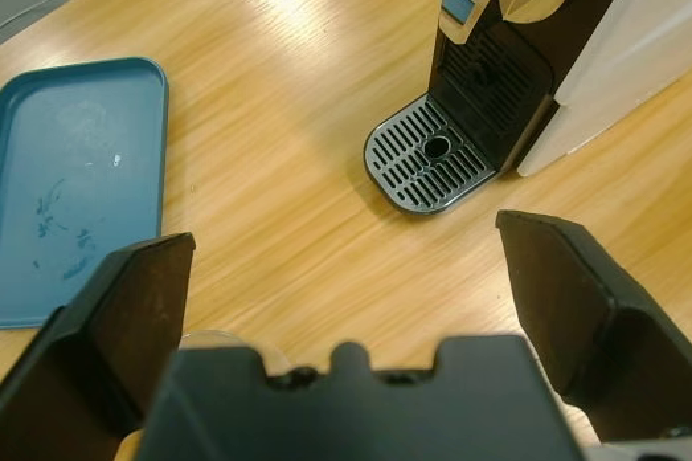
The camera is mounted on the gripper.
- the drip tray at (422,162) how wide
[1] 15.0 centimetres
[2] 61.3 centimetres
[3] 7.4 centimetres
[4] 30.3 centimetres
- 3
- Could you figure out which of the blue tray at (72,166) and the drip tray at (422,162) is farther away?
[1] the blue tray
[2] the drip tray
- 1
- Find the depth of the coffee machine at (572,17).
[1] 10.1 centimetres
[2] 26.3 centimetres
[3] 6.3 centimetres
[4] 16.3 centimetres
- 4
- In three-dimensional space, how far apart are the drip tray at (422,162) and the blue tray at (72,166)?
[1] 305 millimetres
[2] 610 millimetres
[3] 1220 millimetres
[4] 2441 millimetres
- 1
